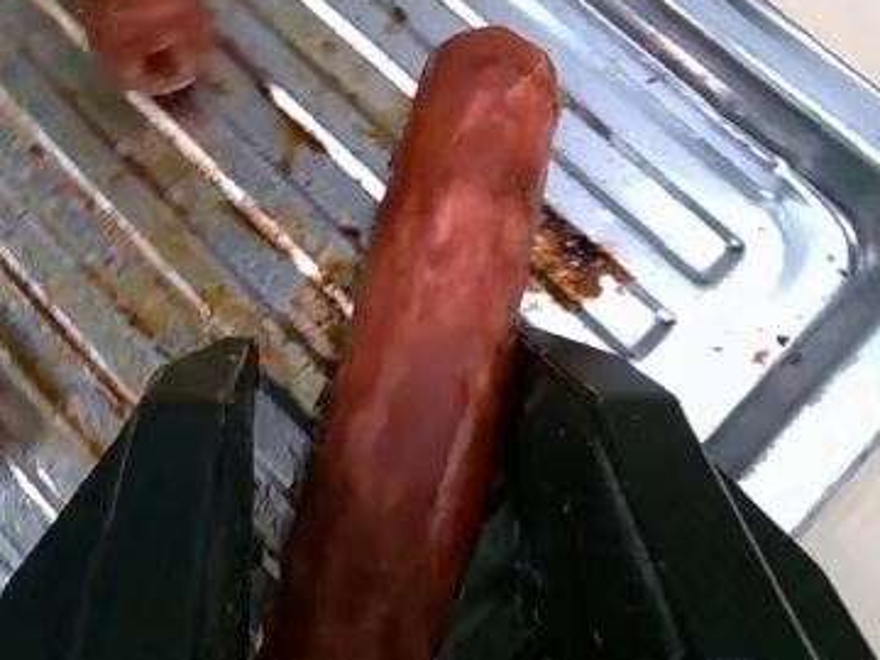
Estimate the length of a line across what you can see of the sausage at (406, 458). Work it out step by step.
Actual size ≈ 1.6 cm
Endpoints: (318, 437), (489, 479)
Size in pixels = √((489 − 318)² + (479 − 437)²) = 176 px
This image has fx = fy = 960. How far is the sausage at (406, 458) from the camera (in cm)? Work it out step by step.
Distance = focal length × actual size / size in pixels = 960 × 1.6 / 176 = 8.7 cm
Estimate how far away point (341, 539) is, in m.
0.087
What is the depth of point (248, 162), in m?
0.121
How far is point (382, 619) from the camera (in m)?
0.085
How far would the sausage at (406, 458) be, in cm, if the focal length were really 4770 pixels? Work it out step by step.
Distance = focal length × actual size / size in pixels = 4770 × 1.6 / 176 = 43.4 cm
